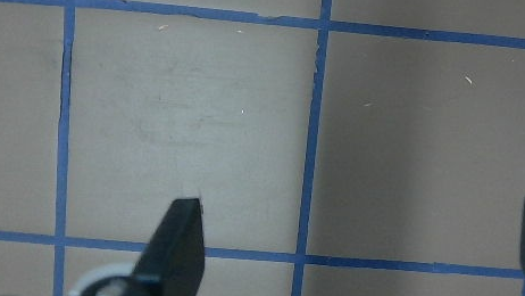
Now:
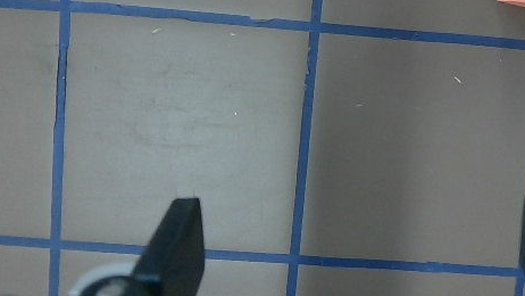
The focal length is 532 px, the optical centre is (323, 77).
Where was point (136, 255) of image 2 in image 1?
[139, 254]
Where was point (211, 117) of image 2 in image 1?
[218, 115]
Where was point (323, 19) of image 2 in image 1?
[332, 17]
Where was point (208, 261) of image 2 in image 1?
[213, 260]
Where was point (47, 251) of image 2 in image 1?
[51, 247]
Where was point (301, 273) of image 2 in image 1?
[307, 273]
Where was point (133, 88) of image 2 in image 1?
[139, 85]
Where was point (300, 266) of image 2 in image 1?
[306, 266]
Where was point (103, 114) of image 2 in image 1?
[109, 111]
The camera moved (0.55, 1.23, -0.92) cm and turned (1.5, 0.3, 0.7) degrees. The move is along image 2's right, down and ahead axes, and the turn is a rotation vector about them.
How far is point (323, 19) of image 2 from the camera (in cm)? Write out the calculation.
Match in image 1: (332, 17)
Lens distortion: small
Corrected for the turn = (332, 17) rotated by (-1.5, -0.3, -0.7) degrees = (329, 31)
Disparity in y = 31 − 19 = 12 px
Pixels from centre = 31 − 77 = -46 px
Depth = (focal length × move down − pixels from centre × move ahead) / disparity = (532 × 1.23 − (-46) × (-0.92)) / 12 = (654.36 − 42.32) / 12 = 612.04 / 12 = 51.0 cm
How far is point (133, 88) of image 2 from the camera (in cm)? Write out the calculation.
Match in image 1: (139, 85)
Lens distortion: small
Corrected for the turn = (139, 85) rotated by (-1.5, -0.3, -0.7) degrees = (136, 101)
Disparity in y = 101 − 88 = 13 px
Pixels from centre = 101 − 77 = 24 px
Depth = (focal length × move down − pixels from centre × move ahead) / disparity = (532 × 1.23 − 24 × (-0.92)) / 13 = (654.36 − (-22.08)) / 13 = 676.44 / 13 = 52.0 cm
